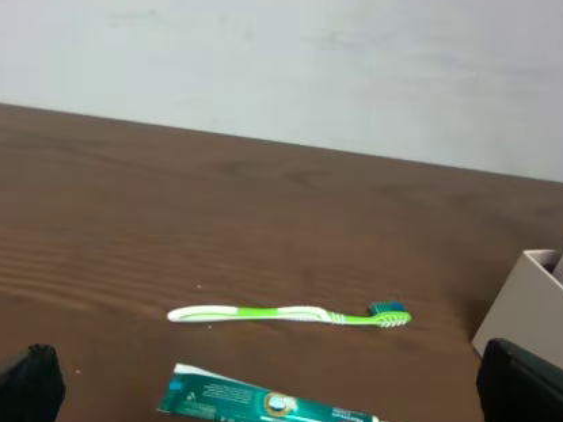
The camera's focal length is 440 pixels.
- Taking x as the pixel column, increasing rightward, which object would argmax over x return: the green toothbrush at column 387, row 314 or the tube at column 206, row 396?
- the green toothbrush
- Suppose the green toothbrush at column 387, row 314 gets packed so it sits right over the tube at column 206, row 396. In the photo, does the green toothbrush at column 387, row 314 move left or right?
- left
